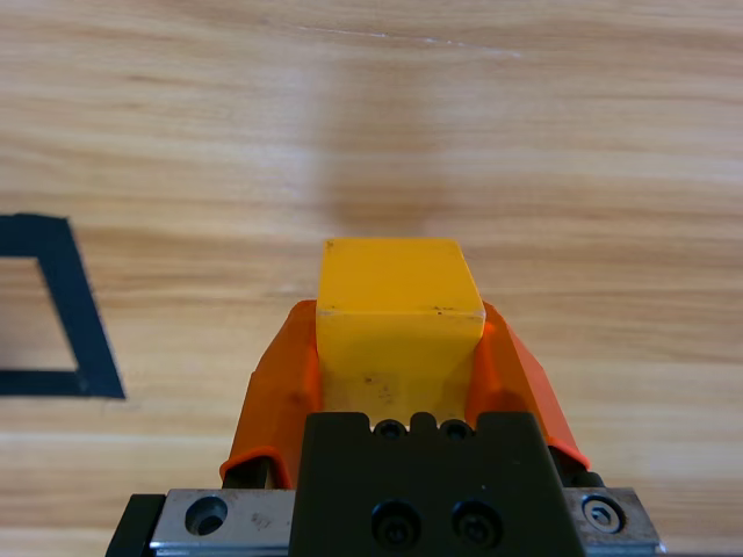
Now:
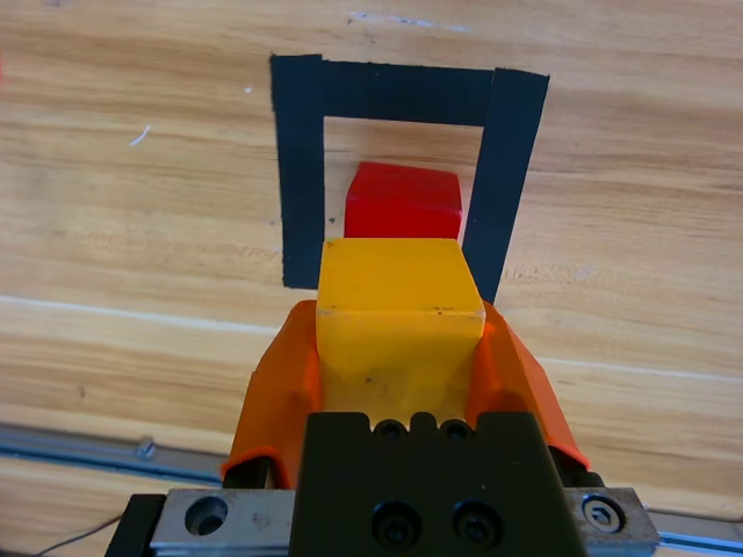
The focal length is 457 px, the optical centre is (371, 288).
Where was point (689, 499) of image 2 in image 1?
hidden
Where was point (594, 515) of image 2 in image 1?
on the gripper
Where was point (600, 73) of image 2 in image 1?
[110, 213]
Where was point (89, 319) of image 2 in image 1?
out of view
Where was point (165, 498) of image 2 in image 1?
on the gripper
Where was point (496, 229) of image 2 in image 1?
[92, 338]
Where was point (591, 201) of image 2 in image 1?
[161, 312]
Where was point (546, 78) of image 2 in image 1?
[66, 219]
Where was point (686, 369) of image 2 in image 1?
hidden
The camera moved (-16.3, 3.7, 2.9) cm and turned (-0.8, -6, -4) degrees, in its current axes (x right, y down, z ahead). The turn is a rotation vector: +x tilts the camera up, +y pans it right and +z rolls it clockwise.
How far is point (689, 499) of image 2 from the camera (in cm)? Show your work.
Same point in image 1: hidden, so can't triangulate
Depth by eye ≈ 27.8 cm
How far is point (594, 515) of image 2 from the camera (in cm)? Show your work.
Same point in image 1: it moves with the camera, so can't triangulate
Depth by eye ≈ 7.6 cm
